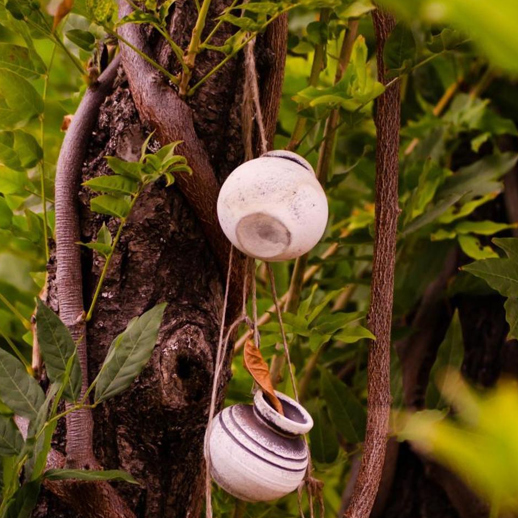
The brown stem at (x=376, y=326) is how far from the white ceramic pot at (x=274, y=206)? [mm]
182 millimeters
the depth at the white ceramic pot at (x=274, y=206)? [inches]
39.7 inches
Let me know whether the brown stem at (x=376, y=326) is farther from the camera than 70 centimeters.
yep
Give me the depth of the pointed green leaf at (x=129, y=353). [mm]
1031 millimeters
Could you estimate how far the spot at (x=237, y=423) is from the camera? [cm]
102.2 centimeters
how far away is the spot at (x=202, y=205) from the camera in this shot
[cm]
111.6 centimeters
